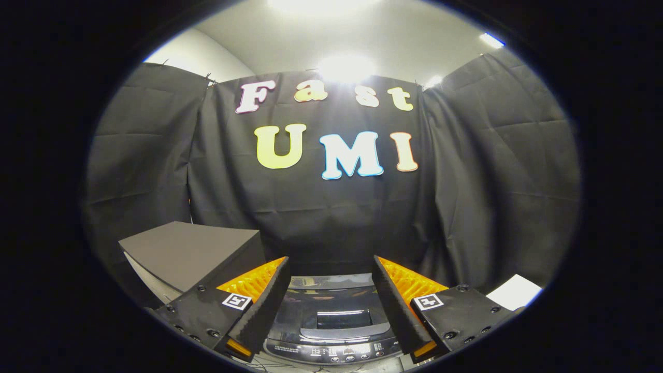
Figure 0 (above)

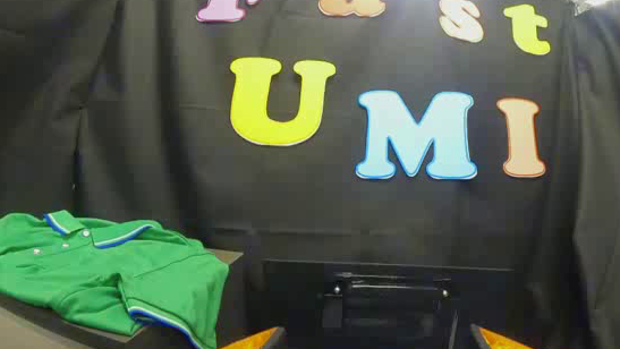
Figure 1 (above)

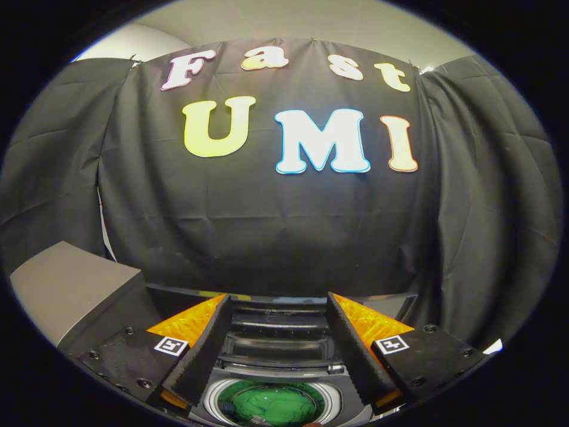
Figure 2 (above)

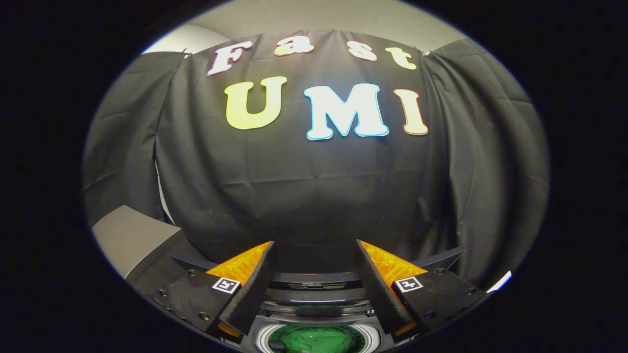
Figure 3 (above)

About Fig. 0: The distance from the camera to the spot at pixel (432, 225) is 0.970 m.
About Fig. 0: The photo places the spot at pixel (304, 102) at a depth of 0.994 m.
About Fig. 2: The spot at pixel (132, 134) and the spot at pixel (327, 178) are 0.951 m apart.
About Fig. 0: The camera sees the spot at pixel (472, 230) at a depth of 0.673 m.
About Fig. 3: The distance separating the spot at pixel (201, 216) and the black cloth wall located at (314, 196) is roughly 0.670 m.
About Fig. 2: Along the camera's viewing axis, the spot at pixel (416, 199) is 0.714 m out.
